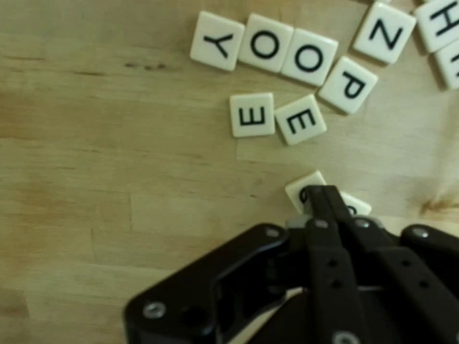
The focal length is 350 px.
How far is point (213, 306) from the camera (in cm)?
8.9
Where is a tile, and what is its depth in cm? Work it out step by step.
Pixel: (218, 34)
Edge pixels: (194, 35), (239, 46)
Apparent span = √((239 − 194)² + (46 − 35)²) = 46 px
Real span ≈ 1.9 cm
Depth = focal length × real span ÷ apparent span = 350 × 1.9 ÷ 46 = 14.5 cm
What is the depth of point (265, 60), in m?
0.144
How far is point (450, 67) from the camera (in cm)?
14.4
